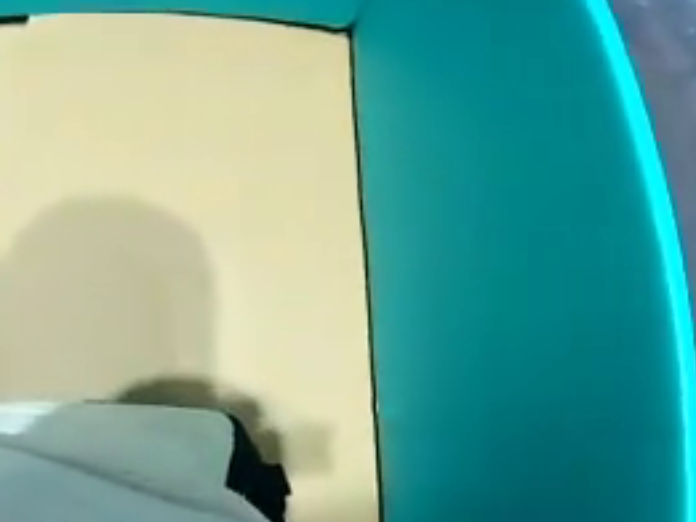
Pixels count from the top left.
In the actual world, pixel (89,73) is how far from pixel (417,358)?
16.8 cm.
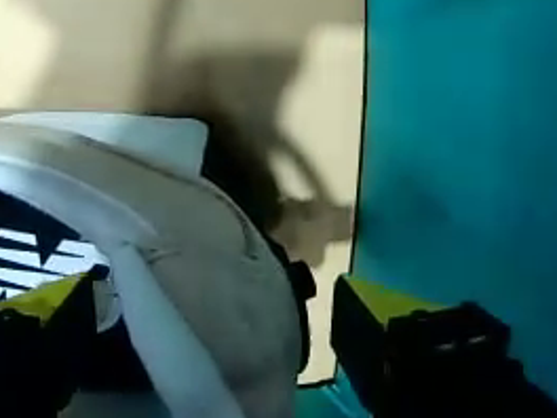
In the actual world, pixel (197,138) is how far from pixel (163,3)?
5.3 cm.
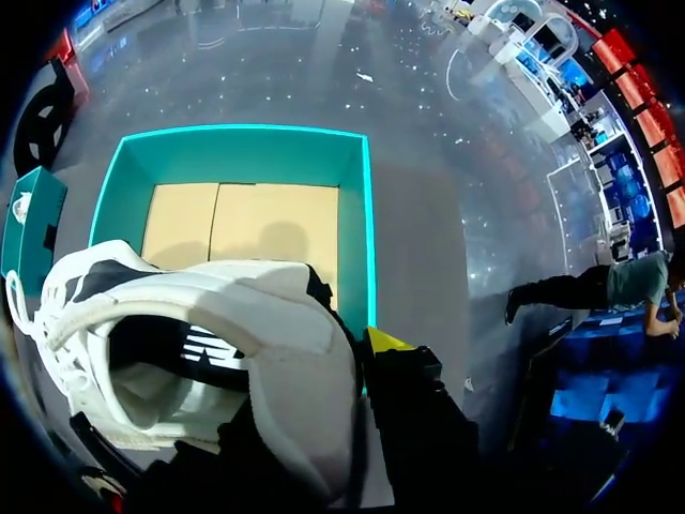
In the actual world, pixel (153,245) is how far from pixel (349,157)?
35.6 cm.
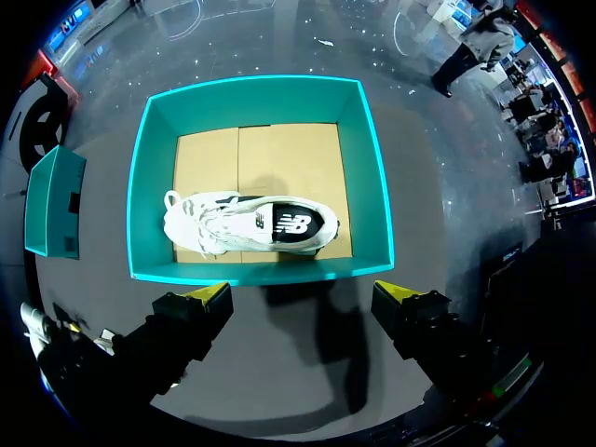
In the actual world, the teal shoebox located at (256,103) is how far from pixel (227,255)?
28.0 cm.
